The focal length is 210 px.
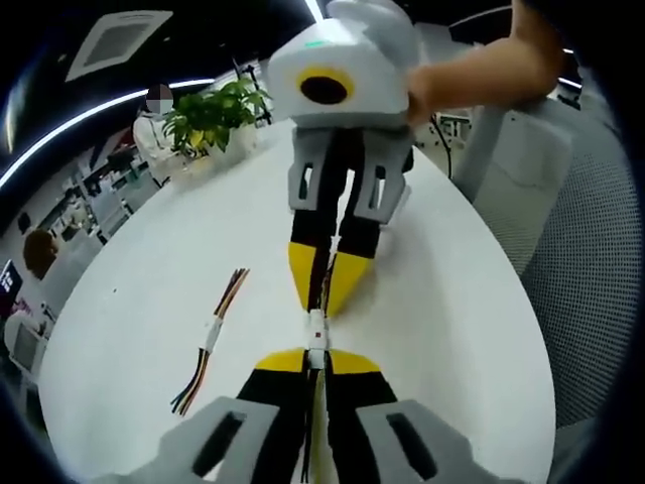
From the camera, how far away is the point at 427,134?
9.486ft

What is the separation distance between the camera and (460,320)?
12.3cm

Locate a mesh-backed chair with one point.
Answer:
(584, 262)

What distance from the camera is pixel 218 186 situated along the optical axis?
50.8cm

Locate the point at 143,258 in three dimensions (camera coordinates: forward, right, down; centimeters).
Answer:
(32.6, -36.2, 1.6)

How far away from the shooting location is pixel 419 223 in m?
0.211

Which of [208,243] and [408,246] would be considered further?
[208,243]

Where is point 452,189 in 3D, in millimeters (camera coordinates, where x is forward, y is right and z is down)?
(249, 186, -87)

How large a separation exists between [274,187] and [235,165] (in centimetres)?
36.7

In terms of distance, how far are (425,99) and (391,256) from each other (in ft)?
0.476

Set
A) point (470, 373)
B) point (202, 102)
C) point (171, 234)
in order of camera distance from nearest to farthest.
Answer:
1. point (470, 373)
2. point (171, 234)
3. point (202, 102)

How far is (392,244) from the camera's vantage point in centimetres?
19.8

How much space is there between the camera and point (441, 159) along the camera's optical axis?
2.193m

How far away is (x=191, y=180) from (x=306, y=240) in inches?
27.35

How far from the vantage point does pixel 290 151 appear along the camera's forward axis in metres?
0.561

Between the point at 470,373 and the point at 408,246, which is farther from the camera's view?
the point at 408,246

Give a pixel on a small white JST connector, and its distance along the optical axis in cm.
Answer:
(318, 333), 13.4 cm

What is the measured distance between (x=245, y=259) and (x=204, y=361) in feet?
0.407

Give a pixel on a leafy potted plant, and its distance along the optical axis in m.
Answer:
[214,119], 0.511 m

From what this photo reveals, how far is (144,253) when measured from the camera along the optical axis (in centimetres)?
34.1

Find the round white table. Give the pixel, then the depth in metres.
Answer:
(151, 303), 0.216 metres
